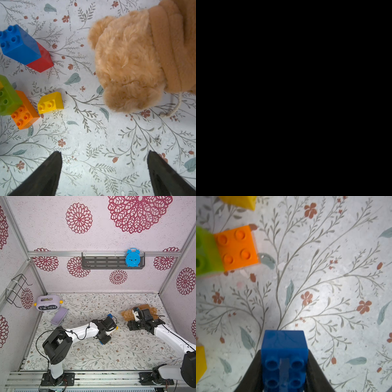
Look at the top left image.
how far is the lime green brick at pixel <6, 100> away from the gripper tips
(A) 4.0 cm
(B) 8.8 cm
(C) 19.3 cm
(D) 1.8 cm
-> (C)
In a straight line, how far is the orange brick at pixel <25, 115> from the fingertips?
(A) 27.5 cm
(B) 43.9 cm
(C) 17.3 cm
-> (C)
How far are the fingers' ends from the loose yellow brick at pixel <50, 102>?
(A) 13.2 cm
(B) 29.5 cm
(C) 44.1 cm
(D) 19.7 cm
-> (A)
